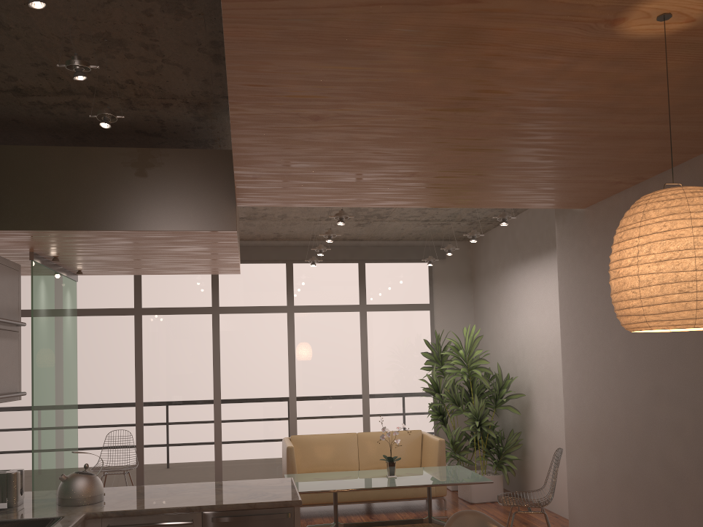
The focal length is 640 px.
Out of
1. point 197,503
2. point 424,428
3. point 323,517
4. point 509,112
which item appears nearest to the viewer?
point 509,112

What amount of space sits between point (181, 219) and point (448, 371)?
408 cm

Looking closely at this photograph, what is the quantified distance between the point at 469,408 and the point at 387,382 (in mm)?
1732

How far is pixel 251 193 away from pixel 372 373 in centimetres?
520

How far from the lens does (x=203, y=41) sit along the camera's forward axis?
3525mm

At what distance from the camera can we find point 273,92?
270 cm

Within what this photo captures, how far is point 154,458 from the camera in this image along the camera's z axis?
27.2 feet

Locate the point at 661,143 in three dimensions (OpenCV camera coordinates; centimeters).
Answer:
(164, -62, 351)

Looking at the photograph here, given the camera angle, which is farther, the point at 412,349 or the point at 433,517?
the point at 412,349

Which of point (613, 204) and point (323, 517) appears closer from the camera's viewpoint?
point (613, 204)

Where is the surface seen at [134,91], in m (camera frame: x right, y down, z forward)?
(-1.34, -1.06, 4.10)

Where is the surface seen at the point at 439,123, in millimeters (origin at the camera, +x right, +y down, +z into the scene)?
(411, -650, 3107)

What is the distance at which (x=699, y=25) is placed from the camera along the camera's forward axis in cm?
229

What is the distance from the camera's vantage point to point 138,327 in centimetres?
851

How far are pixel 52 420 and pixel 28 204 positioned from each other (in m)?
2.03

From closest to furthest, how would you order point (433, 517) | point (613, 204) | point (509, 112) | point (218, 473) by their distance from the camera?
point (509, 112) < point (613, 204) < point (433, 517) < point (218, 473)

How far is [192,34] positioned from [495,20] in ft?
5.99

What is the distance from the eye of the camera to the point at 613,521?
4406 millimetres

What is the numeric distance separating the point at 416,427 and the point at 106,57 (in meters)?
6.67

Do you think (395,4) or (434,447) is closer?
(395,4)

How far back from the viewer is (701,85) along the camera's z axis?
2783 millimetres

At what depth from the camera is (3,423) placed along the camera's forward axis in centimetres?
806

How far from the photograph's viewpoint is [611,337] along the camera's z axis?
4.52 m
